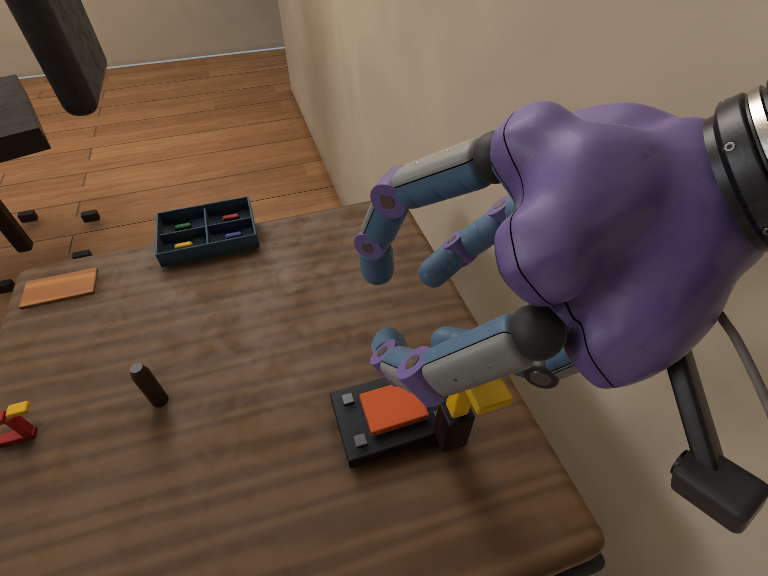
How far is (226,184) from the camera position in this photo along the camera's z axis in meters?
2.071

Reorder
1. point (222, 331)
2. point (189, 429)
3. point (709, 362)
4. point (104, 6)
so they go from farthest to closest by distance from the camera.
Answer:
point (104, 6) → point (222, 331) → point (189, 429) → point (709, 362)

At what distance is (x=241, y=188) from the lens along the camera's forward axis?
2050 millimetres

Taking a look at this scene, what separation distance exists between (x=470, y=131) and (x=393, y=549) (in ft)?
1.878

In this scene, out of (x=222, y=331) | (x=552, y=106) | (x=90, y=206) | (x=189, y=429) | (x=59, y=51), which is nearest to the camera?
(x=552, y=106)

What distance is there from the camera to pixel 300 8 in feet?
6.002

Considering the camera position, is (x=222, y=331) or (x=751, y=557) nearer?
(x=751, y=557)

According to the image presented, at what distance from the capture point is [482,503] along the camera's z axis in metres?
0.423

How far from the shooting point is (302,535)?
0.404 meters

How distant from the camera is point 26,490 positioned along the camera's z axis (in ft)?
1.412

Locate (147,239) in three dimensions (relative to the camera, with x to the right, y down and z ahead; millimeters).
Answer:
(-960, -197, 1808)

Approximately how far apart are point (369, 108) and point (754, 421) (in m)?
1.082

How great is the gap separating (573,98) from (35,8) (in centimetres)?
142.3

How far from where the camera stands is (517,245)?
16.2 cm

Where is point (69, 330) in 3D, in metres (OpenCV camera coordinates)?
(-0.397, 0.054, 0.562)

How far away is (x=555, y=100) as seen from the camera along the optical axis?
489 mm

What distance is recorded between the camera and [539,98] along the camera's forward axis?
0.514 metres

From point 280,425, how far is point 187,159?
2099 mm

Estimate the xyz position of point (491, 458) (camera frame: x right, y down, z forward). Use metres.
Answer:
(0.109, 0.173, 0.452)

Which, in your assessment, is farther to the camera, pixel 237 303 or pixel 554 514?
pixel 237 303

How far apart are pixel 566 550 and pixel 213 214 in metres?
0.643

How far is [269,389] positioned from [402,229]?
32.3 cm
